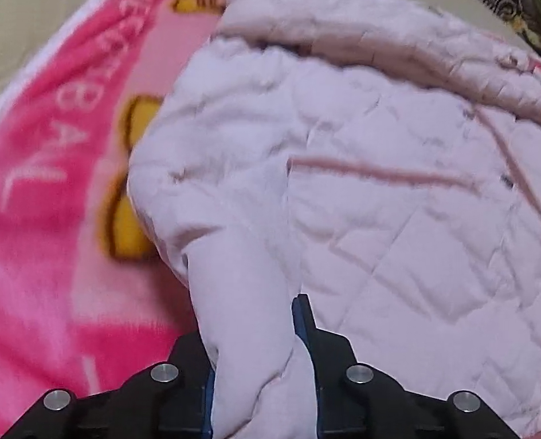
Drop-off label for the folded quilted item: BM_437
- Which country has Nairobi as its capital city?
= Nairobi is the capital of Kenya.
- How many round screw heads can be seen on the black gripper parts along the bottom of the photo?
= Four round screw heads can be seen.
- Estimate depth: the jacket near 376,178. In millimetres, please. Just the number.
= 214
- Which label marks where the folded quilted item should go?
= The folded quilted item should go to BM_437.
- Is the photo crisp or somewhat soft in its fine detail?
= Somewhat soft and blurry
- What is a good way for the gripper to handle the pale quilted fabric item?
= Pinch a raised fold gently and lift it slowly so the fabric doesn't snag or tear.
